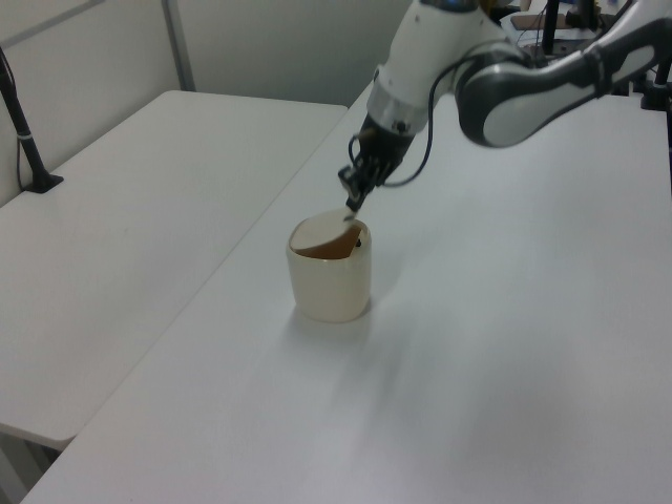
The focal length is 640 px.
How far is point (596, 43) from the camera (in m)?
0.724
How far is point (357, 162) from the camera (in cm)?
90.8
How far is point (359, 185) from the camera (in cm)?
96.9
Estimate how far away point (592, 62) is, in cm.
71.8
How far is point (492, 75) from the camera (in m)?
0.743
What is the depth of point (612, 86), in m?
0.745
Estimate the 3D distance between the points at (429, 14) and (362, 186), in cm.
28.3
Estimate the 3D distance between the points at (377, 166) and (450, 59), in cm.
19.7
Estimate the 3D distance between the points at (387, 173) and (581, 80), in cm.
32.8
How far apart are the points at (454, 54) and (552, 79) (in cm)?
12.1
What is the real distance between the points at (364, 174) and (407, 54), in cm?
20.0
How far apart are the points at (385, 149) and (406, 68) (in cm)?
12.5
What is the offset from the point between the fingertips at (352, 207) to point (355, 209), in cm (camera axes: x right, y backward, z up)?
0.5, 1.3, -0.4
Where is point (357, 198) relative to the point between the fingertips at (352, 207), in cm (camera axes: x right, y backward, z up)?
0.7, 2.8, 1.1
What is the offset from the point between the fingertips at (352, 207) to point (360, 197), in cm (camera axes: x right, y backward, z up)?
1.2, 3.0, 1.2
